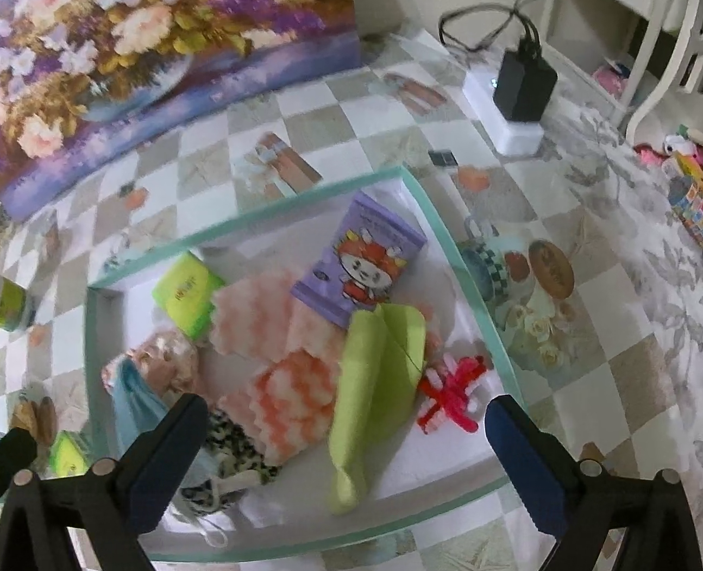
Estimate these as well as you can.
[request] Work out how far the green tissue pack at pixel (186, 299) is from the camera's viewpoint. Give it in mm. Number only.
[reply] 218
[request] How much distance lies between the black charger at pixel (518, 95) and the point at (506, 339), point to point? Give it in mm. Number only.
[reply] 211
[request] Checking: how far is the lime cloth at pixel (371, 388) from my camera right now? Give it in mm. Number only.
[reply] 158
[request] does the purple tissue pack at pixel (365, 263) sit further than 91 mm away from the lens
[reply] yes
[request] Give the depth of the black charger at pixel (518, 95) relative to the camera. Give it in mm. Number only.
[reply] 234
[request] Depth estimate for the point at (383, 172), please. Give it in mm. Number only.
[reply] 245
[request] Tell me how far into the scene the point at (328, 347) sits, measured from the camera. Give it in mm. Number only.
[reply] 182
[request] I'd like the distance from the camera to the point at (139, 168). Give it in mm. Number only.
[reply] 324
